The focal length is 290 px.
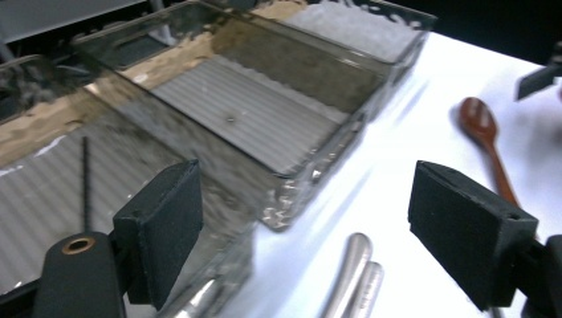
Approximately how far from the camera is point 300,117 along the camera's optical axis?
0.331 m

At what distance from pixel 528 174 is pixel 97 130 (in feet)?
1.462

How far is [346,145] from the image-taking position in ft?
0.871

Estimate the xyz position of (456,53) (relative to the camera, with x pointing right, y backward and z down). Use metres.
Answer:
(0.276, -0.449, -0.166)

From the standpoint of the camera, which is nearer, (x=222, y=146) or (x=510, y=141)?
(x=222, y=146)

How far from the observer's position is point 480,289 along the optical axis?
68mm

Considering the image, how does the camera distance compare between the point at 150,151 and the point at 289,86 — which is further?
the point at 289,86

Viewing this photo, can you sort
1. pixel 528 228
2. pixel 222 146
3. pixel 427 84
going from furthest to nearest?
pixel 427 84, pixel 222 146, pixel 528 228

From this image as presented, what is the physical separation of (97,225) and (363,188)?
0.231 meters

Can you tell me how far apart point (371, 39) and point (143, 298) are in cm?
44.4

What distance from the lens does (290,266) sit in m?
0.219

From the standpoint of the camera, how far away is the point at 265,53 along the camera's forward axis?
1.130 feet

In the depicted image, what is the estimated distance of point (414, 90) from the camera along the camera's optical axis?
379mm

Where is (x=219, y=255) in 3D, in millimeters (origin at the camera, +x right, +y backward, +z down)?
(-32, -148, 49)

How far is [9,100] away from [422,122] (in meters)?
0.419

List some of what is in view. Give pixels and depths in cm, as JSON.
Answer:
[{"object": "black chopstick", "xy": [85, 178], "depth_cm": 25.9}]

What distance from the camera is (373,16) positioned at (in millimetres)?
405

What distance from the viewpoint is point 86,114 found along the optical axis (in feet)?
0.951
